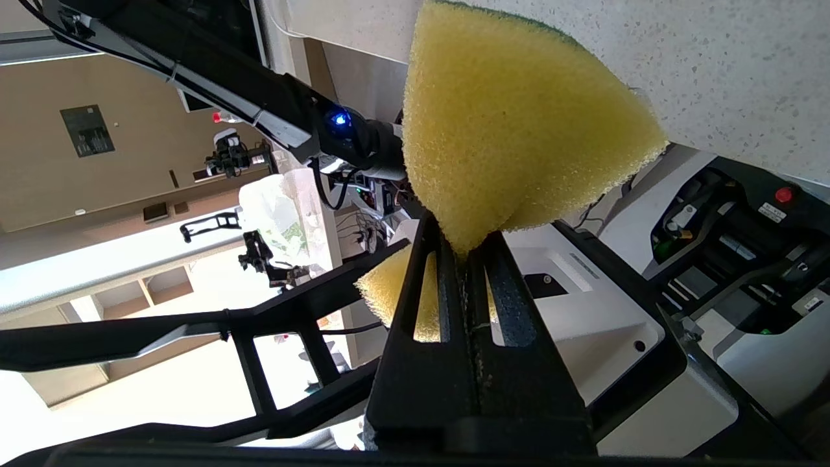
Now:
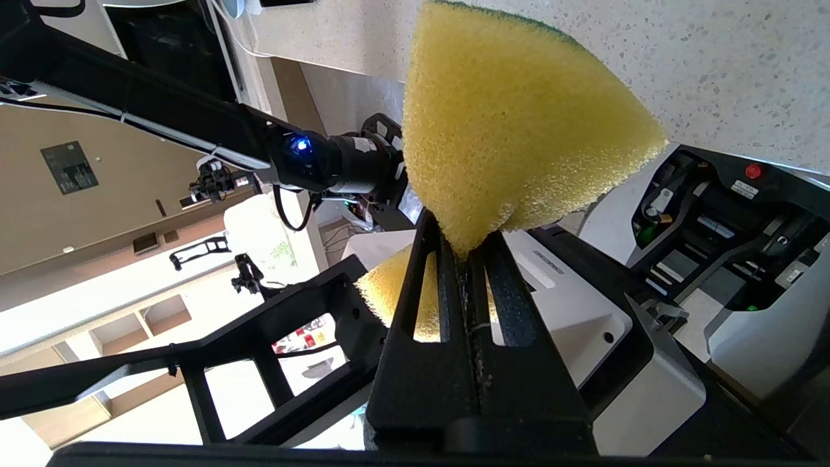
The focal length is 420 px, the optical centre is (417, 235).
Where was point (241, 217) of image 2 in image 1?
[255, 195]
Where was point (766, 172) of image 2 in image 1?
[796, 197]
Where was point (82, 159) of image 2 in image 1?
[100, 123]
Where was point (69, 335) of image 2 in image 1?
[74, 297]
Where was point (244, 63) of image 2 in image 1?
[275, 41]
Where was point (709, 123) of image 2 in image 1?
[783, 141]
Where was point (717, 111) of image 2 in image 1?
[794, 129]
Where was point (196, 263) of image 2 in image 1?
[205, 237]
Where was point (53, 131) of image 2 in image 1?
[73, 94]
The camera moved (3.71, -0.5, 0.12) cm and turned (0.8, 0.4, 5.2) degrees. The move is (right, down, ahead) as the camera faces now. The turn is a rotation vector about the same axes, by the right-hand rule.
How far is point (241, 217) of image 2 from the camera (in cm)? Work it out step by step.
Same point in image 1: (255, 195)
Lens distortion: small
Without the rotation = (255, 195) rotated by (-0.8, -0.4, -5.2) degrees = (249, 216)
Shift in x = 249 − 241 = 8 px, too small to triangulate
Estimated depth ≈ 176.0 cm
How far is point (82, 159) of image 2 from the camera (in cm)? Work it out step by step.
Same point in image 1: (100, 123)
Lens distortion: small
Without the rotation = (100, 123) rotated by (-0.8, -0.4, -5.2) degrees = (88, 158)
Shift in x = 88 − 82 = 6 px, too small to triangulate
Estimated depth ≈ 268.1 cm
